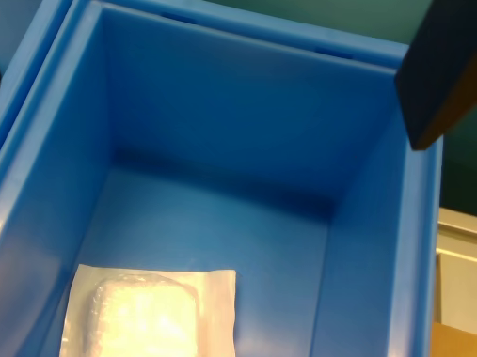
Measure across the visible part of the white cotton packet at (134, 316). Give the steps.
Real span ~ 8.7 cm
Edge pixels: (66, 316), (234, 316)
Span in pixels = 234 - 66 = 168 px
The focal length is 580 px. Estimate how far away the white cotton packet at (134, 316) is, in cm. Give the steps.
Depth = focal length * real span / span in pixels = 580 * 8.7 / 168 = 30.0 cm
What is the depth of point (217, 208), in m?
0.341
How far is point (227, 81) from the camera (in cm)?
26.8
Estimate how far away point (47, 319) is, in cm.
28.8
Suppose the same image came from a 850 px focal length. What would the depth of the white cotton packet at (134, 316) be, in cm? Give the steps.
Depth = focal length * real span / span in pixels = 850 * 8.7 / 168 = 44.0 cm
